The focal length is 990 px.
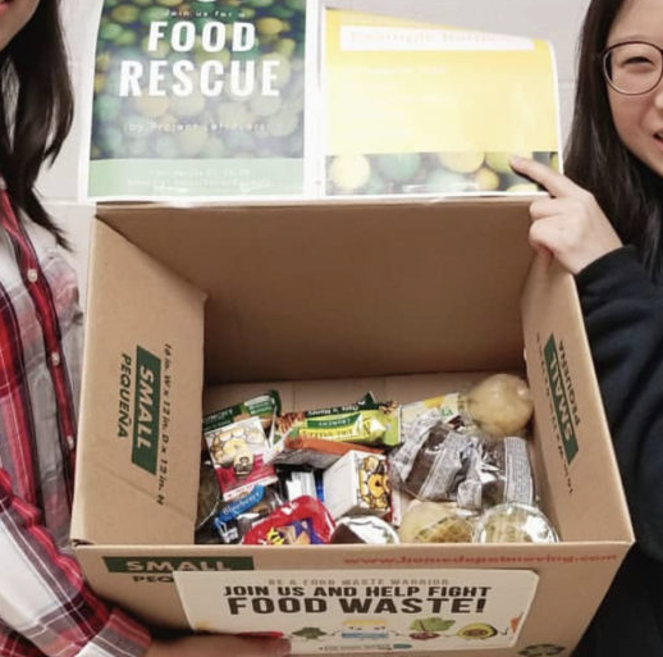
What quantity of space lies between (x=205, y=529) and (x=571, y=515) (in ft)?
1.19

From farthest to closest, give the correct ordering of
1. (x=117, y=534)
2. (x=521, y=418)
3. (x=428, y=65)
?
(x=521, y=418) > (x=428, y=65) > (x=117, y=534)

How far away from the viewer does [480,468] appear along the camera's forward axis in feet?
3.22

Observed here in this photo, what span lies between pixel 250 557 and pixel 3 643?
0.70ft

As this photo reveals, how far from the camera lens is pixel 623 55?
2.81 ft

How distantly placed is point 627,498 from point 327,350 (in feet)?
1.40

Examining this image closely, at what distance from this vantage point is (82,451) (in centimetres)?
73

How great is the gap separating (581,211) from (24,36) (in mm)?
600

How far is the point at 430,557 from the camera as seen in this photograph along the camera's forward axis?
68 centimetres

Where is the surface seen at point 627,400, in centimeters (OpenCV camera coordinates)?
(23, 5, 76)

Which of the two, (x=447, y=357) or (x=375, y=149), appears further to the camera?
(x=447, y=357)

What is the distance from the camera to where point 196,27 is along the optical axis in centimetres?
85

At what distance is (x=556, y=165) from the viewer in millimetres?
857

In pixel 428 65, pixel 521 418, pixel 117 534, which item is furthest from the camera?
pixel 521 418

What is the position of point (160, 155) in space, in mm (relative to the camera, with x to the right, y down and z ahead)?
(-147, -148, 835)

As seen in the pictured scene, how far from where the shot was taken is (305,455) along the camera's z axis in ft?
3.35

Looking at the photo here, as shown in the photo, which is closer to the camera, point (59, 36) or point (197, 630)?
point (197, 630)

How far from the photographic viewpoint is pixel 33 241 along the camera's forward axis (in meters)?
0.98

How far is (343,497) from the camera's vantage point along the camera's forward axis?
983mm

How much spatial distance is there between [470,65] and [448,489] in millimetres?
407

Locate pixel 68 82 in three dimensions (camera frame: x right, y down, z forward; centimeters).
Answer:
(-28, -26, 104)

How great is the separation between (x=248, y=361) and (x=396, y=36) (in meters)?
0.41
